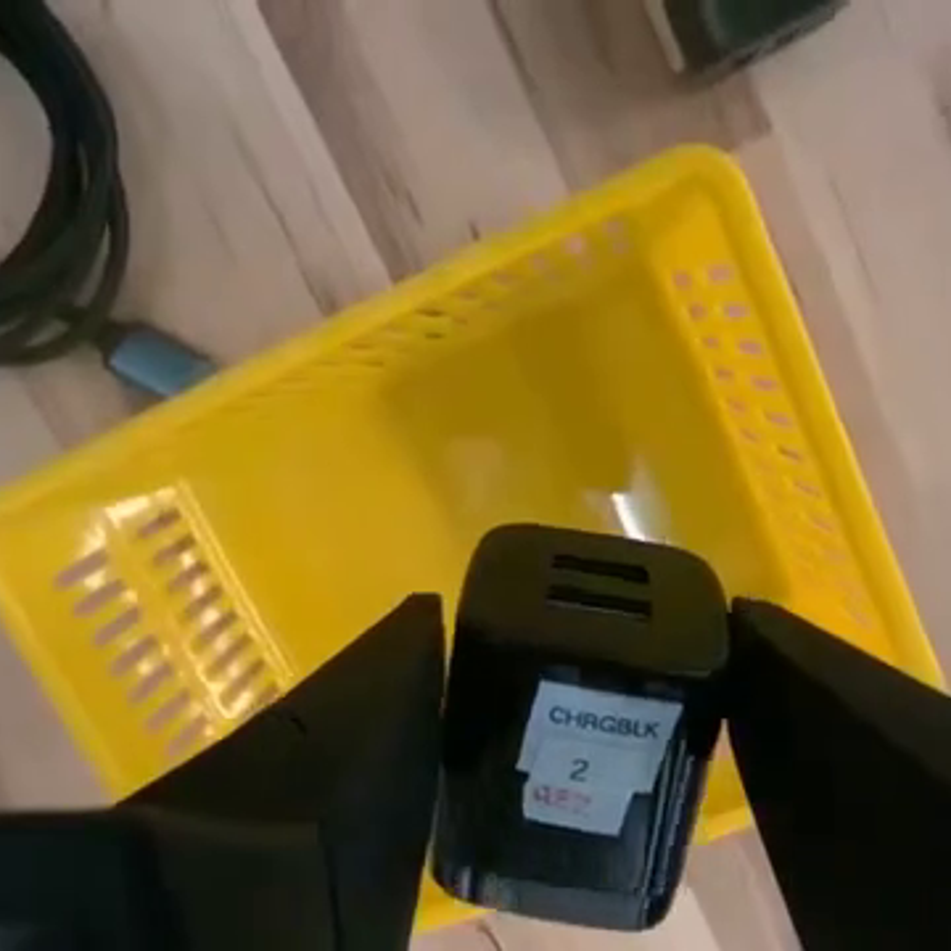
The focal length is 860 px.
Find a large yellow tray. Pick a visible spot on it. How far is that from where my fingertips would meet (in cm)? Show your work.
Where the fingertips would meet: at (592, 627), depth ≈ 10.9 cm
Large yellow tray: at (569, 384), depth ≈ 19.9 cm
Ahead = object depth − fingertip depth = 19.9 − 10.9 = 9.0 cm
Right of the fingertips ≈ 0.3 cm
Down from the fingertips ≈ -4.1 cm
Distance = √(ahead² + right² + down²) = √(9.0² + 0.3² + (-4.1)²) = 9.9 cm
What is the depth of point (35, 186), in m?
0.20
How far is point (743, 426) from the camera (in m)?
0.19
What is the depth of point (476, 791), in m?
0.09
